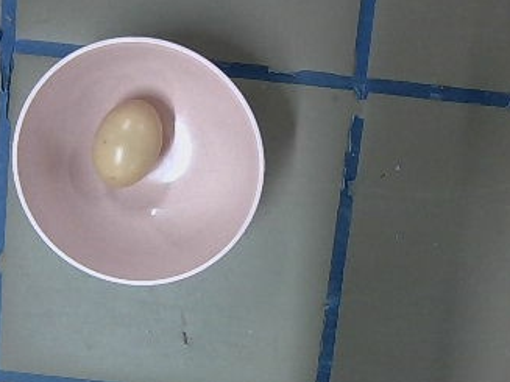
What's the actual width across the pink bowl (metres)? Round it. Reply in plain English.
0.15 meters, roughly.
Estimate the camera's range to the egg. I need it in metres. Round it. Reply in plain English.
Roughly 0.47 meters.
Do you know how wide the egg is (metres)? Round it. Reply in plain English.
Close to 0.05 meters.
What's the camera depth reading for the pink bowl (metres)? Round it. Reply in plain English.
The camera is 0.49 meters from the pink bowl.
